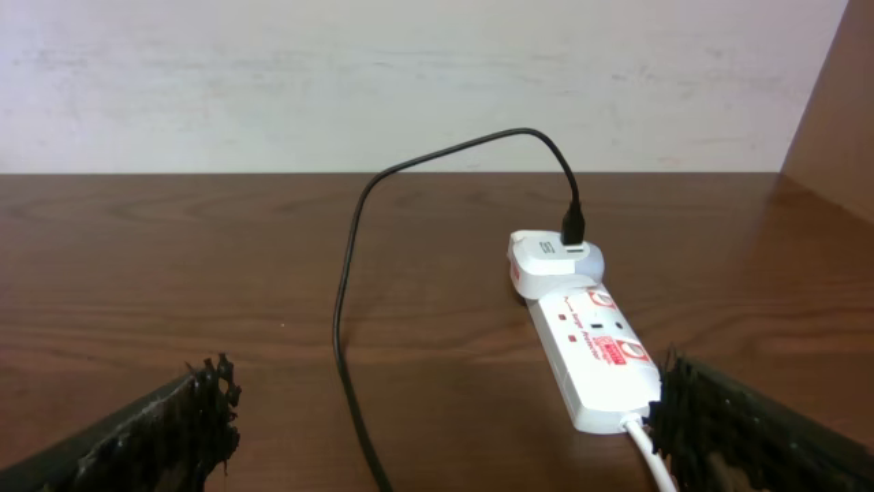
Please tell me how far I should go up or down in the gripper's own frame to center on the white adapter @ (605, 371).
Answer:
12.1 centimetres down.
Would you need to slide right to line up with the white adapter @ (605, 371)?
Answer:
Yes.
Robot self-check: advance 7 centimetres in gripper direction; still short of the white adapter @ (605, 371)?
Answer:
Yes.
